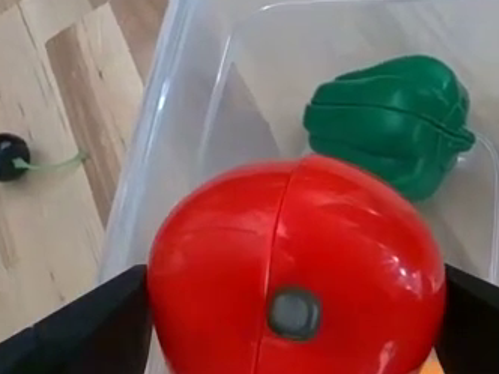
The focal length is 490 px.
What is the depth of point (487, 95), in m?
0.188
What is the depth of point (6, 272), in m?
0.234
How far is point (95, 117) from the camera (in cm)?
24.3
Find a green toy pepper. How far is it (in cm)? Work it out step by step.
Pixel: (390, 120)
Edges: (329, 81), (465, 151)
Size in pixels = √((465 - 329)² + (151 - 81)²) = 153 px
Real size ≈ 5.2 cm
Distance = focal length · real size / size in pixels = 490 · 5.2 / 153 = 16.7 cm
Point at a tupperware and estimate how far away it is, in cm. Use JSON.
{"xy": [194, 65], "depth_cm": 23.3}
